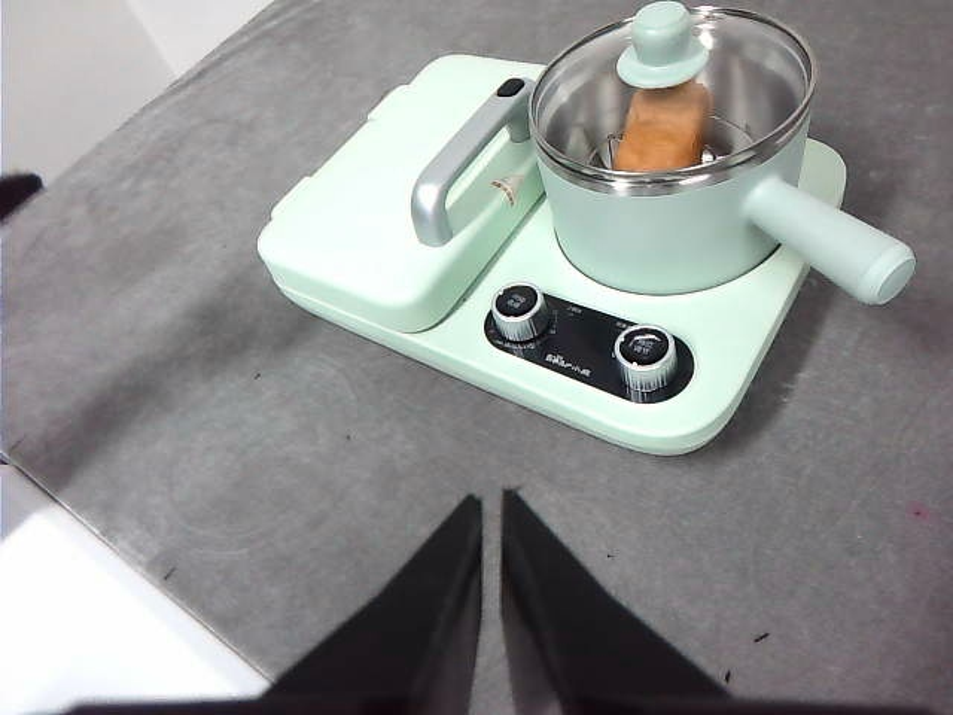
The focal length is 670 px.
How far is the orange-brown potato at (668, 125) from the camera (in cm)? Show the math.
Real span ≈ 4.4 cm
Edges: (626, 125), (705, 125)
Span in the image = 705 - 626 = 79 px
Distance = focal length * real span / span in the image = 670 * 4.4 / 79 = 37.3 cm
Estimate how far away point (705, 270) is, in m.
0.394
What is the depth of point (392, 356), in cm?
51.2
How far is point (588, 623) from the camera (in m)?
0.079
